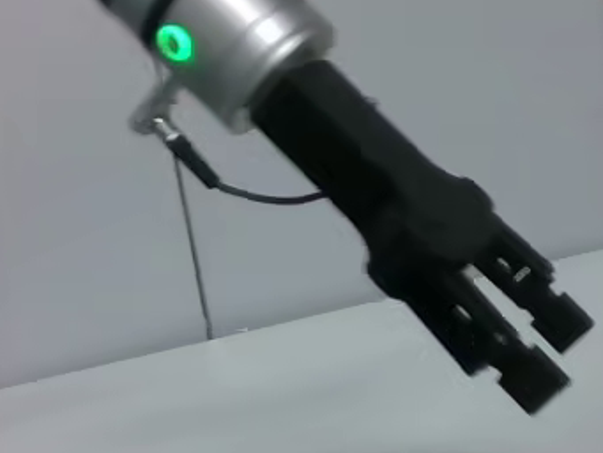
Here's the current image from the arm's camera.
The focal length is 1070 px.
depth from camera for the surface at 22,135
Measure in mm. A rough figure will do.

Approximately 827 mm.

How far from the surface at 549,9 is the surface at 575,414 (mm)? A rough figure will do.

Close to 447 mm.

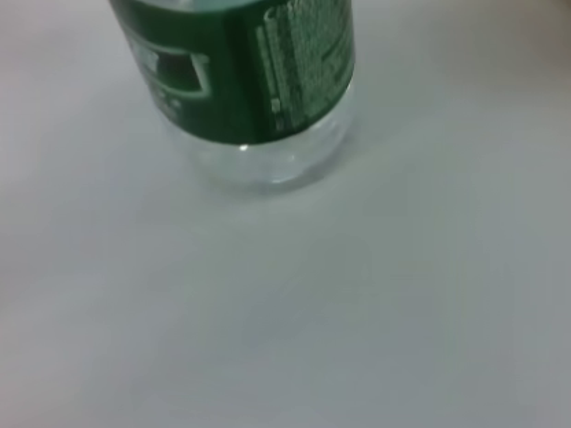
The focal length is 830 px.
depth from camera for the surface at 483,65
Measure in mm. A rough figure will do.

Approximately 264 mm.

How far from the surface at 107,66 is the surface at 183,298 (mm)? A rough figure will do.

Close to 89 mm.

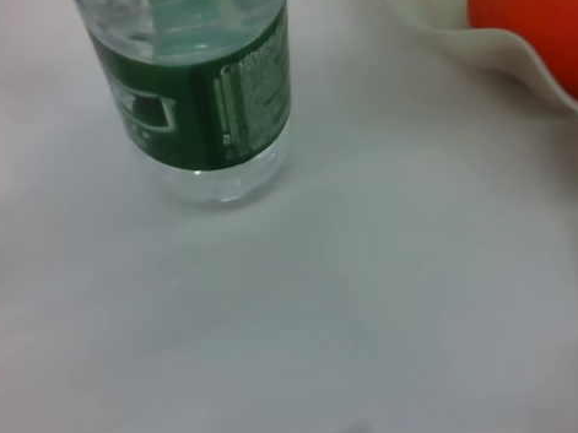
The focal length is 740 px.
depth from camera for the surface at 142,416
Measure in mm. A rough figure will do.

Approximately 237 mm.

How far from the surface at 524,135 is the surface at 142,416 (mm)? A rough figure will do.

Close to 175 mm.

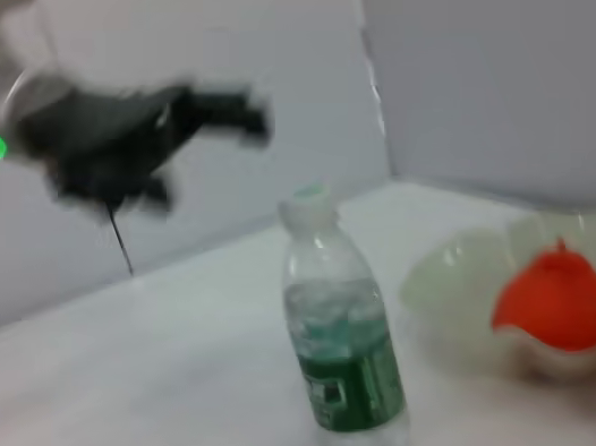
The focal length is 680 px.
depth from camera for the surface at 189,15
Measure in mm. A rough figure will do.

Approximately 852 mm.

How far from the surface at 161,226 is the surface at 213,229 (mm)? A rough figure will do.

Close to 71 mm.

